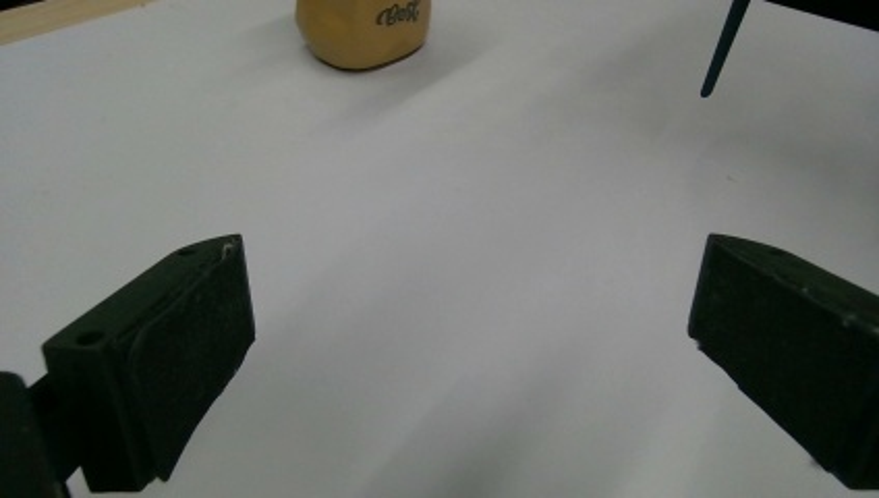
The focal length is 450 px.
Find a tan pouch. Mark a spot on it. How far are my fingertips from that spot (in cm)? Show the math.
Where the fingertips would meet: pixel (479, 257), depth ≈ 11.2 cm
Tan pouch: pixel (361, 34), depth ≈ 25.6 cm
Forward = object depth − fingertip depth = 25.6 − 11.2 = 14.4 cm
Right of the fingertips ≈ -5.5 cm
Down from the fingertips ≈ -12.5 cm
Total distance = √(forward² + right² + down²) = √(14.4² + (-5.5)² + (-12.5)²) = 19.8 cm
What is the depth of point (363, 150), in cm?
23.3
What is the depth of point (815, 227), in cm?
22.3
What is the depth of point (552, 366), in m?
0.165
